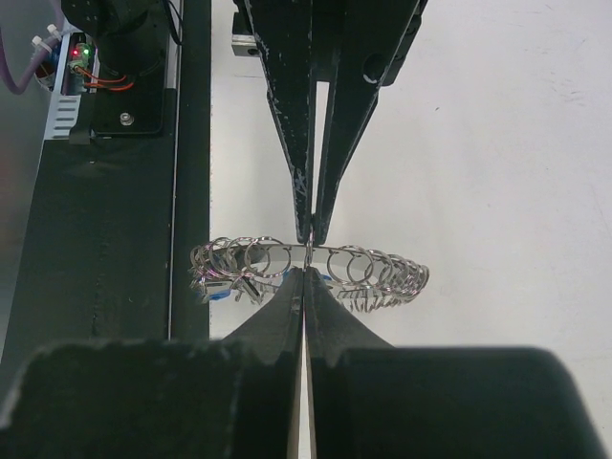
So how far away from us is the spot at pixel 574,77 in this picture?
Approximately 49.8 centimetres.
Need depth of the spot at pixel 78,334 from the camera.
I'd estimate 31.4 centimetres.
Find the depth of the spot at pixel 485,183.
Estimated at 42.1 centimetres.
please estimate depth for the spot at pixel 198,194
Roughly 37.8 centimetres.
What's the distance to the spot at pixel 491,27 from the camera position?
Maybe 51.5 centimetres.
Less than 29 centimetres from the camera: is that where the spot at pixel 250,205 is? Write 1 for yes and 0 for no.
0
